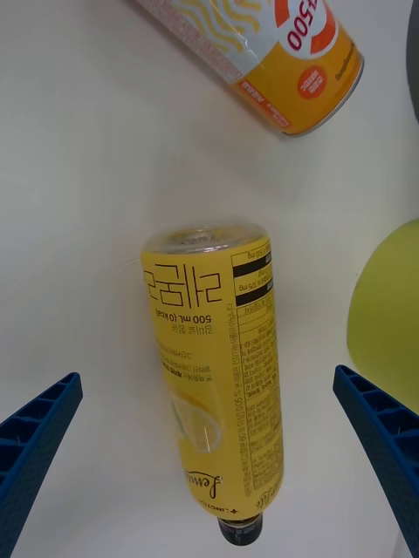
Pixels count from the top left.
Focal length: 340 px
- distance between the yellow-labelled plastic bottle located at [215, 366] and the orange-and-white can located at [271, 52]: 14.0 cm
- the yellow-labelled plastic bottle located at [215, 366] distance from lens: 15.6 cm
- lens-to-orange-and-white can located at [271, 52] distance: 14.6 cm
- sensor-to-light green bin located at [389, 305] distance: 24.3 cm
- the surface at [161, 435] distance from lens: 22.6 cm
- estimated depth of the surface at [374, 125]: 24.2 cm
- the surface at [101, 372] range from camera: 19.7 cm
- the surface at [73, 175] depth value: 16.7 cm
